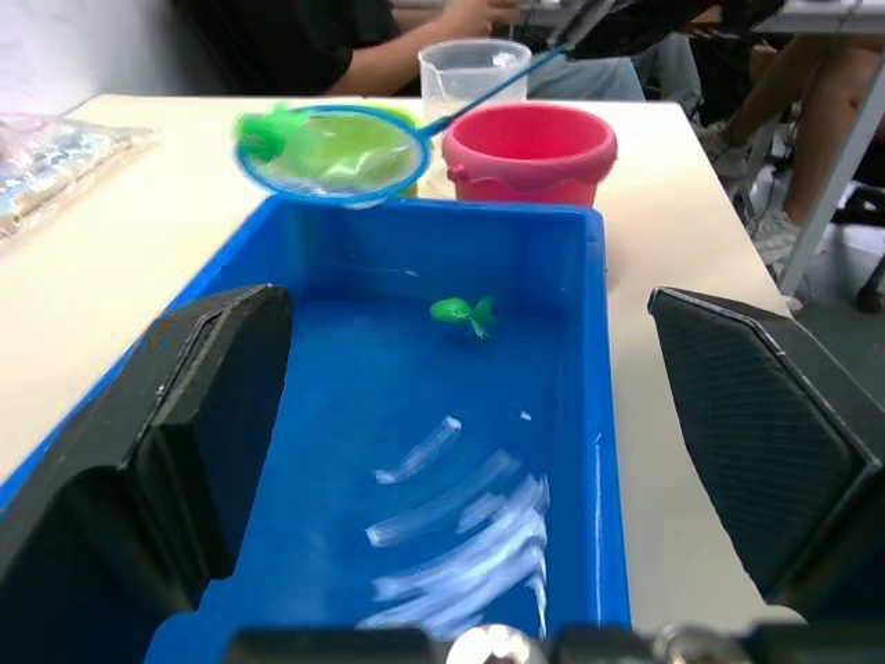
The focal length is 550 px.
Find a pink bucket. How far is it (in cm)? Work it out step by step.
Pixel: (523, 144)
Opposite edges: (442, 148), (614, 156)
Size in pixels = sqrt((614 - 442)^2 + (156 - 148)^2) = 172 px
Physical size ≈ 10.6 cm
Depth = focal length * physical size / size in pixels = 550 * 10.6 / 172 = 33.9 cm
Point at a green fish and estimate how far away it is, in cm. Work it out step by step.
Pixel: (452, 310)
Opposite edges: (434, 318), (494, 318)
Size in pixels = 494 - 434 = 60 px
Physical size ≈ 3.6 cm
Depth = focal length * physical size / size in pixels = 550 * 3.6 / 60 = 33.0 cm
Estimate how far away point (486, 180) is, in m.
0.319
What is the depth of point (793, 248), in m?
1.322
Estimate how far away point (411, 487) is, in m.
0.242
